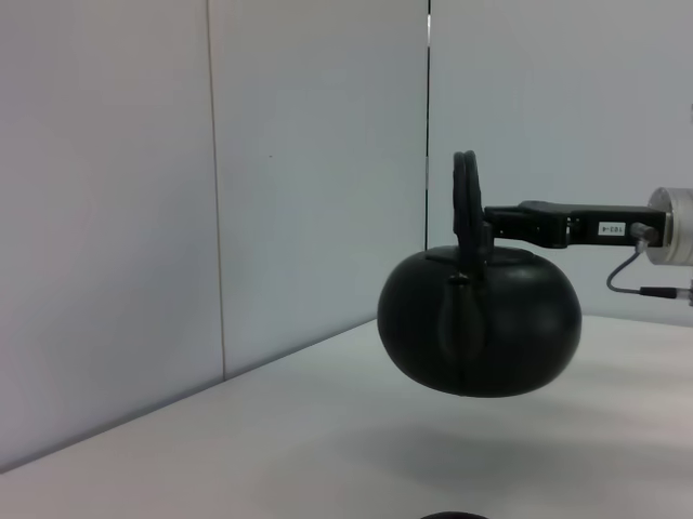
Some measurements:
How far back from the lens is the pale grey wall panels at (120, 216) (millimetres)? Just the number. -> 525
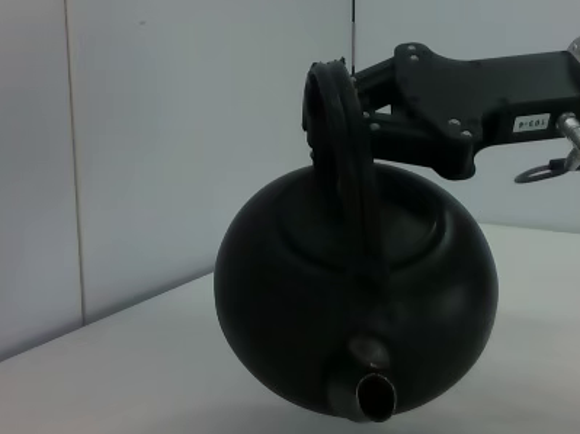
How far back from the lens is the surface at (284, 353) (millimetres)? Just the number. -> 367
